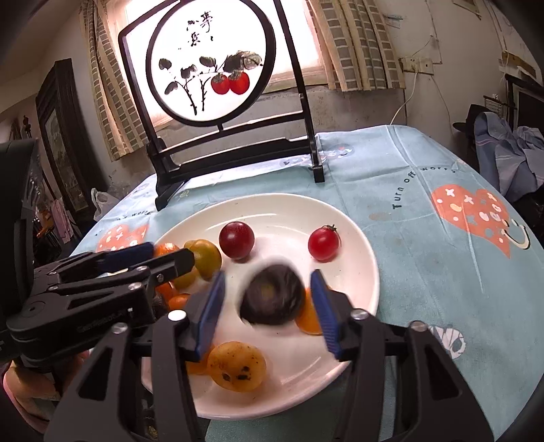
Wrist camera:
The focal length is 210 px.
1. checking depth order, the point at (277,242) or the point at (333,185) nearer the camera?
the point at (277,242)
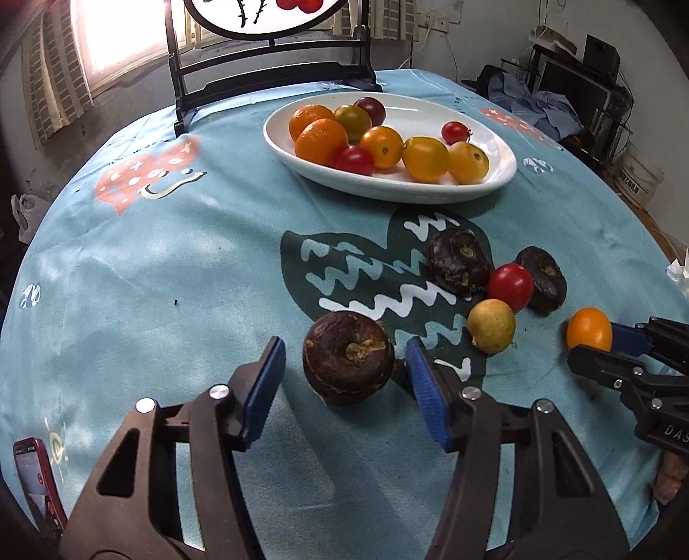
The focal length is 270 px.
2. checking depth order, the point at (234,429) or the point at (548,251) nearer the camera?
the point at (234,429)
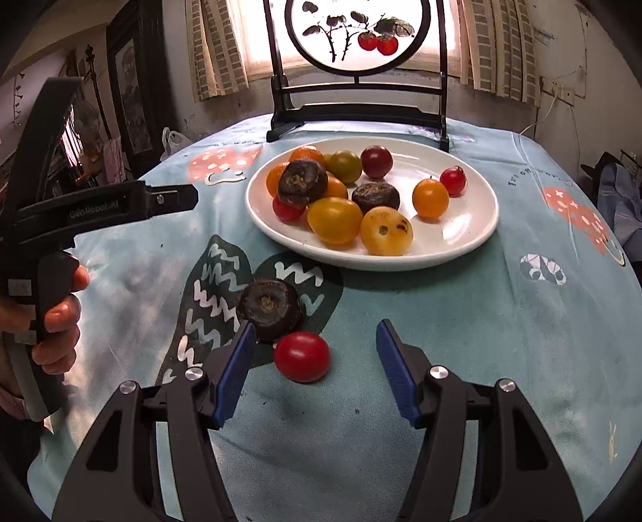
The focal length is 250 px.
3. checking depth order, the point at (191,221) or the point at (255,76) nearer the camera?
the point at (191,221)
